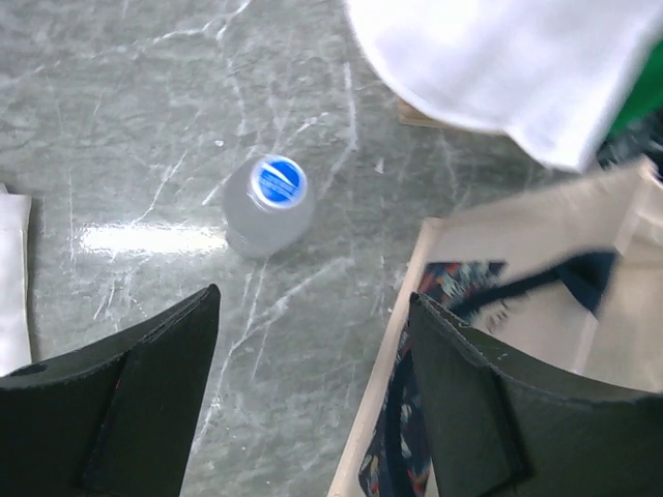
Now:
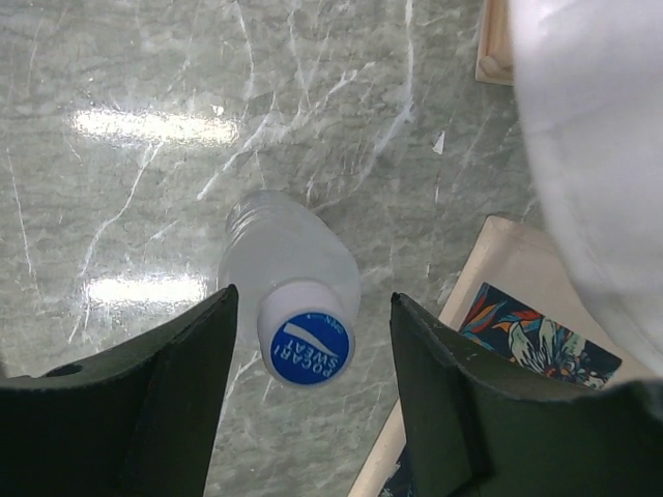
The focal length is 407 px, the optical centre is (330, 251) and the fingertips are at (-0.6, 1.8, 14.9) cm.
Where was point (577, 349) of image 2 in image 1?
[484, 270]
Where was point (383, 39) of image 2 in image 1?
[332, 98]
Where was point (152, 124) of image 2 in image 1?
[173, 152]
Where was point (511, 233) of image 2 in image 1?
[441, 226]
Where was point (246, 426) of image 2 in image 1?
[237, 401]
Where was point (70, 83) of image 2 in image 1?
[119, 125]
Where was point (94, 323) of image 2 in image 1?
[116, 302]
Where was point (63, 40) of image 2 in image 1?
[118, 100]
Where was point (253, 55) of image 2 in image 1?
[244, 108]
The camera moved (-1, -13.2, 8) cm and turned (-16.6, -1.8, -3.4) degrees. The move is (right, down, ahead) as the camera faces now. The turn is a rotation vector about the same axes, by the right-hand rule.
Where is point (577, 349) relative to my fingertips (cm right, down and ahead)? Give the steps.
Same point in image 1: (484, 270)
Lens distortion: small
Corrected for the turn = (484, 270) rotated by (16.6, 1.8, 3.4) degrees = (505, 160)
Shift in y = 160 − 349 = -189 px
Pixels from centre = 160 − 251 = -91 px
Depth = (focal length × move down − pixels from centre × move ahead) / shift = (407 × (-13.2) − (-91) × 8) / (-189) = (-5372.4 − (-728)) / (-189) = -4644.4 / (-189) = 24.6 cm
Right of the camera ≈ 15.2 cm
Down from the camera ≈ 6.0 cm
Offset = (right, down, depth) − fingertips = (15.2, 6.0, 24.6) − (-0.6, 1.8, 14.9) = (15.8, 4.2, 9.7) cm
Between the fingers? no
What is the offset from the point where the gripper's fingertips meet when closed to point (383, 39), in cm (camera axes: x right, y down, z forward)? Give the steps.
Same point in image 1: (332, 98)
Lens distortion: small
Corrected for the turn = (332, 98) rotated by (16.6, 1.8, 3.4) degrees = (361, -57)
Shift in y = -57 − 39 = -96 px
Pixels from centre = -57 − 251 = -308 px
Depth = (focal length × move down − pixels from centre × move ahead) / shift = (407 × (-13.2) − (-308) × 8) / (-96) = (-5372.4 − (-2464)) / (-96) = -2908.4 / (-96) = 30.3 cm
Right of the camera = (x − centre x) × depth / focal length = (383 − 330) × 30.3 / 407 = 3.9 cm
Down from the camera = (y − centre y) × depth / focal length = (39 − 251) × 30.3 / 407 = -15.8 cm
Offset = (right, down, depth) − fingertips = (3.9, -15.8, 30.3) − (-0.6, 1.8, 14.9) = (4.5, -17.6, 15.4) cm
Between the fingers? no
